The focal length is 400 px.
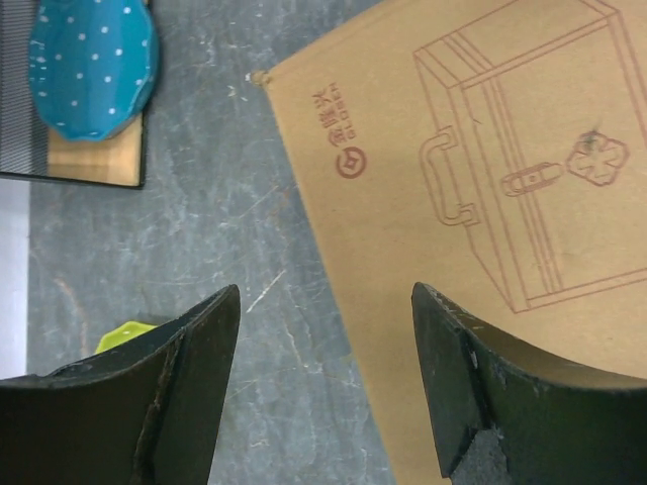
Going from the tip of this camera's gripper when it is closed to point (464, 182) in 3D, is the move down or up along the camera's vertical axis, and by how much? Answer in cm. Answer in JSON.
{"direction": "up", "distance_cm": 4.6}

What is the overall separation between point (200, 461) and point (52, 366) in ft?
1.94

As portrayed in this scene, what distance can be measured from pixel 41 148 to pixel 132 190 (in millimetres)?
175

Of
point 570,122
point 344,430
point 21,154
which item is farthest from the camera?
point 21,154

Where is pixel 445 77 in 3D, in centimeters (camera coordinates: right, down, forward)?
(5.1, -7.4, 17.5)

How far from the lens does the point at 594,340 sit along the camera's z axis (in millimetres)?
160

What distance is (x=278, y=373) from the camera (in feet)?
1.41

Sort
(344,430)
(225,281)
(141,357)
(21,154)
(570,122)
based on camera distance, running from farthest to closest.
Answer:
(21,154) > (225,281) > (344,430) > (570,122) > (141,357)

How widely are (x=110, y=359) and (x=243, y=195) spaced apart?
14.30 inches

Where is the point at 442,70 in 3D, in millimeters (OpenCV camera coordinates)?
(50, -78, 176)

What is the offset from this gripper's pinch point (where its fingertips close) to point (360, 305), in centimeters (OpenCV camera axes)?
(1.7, 1.1, 4.4)

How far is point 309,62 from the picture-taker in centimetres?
19.9

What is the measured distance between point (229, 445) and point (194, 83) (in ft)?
1.37

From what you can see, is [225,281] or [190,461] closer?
[190,461]

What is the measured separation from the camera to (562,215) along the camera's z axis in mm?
161

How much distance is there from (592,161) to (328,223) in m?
0.12

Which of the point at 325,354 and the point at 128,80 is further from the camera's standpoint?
the point at 128,80

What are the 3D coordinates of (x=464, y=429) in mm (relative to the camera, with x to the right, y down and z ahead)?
(31, 43, 91)

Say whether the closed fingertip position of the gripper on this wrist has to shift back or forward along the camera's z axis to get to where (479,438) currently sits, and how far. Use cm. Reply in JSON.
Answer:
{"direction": "back", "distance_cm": 6.7}

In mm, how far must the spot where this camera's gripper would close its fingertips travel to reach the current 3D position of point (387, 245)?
51

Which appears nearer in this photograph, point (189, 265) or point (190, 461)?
point (190, 461)

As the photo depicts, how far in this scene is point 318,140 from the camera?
0.20m

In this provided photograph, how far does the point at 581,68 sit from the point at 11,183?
0.68m

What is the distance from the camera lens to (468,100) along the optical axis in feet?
0.56

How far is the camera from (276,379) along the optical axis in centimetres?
42.9

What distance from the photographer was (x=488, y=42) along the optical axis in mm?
168

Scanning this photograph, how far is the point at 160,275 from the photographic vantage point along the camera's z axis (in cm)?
48.1
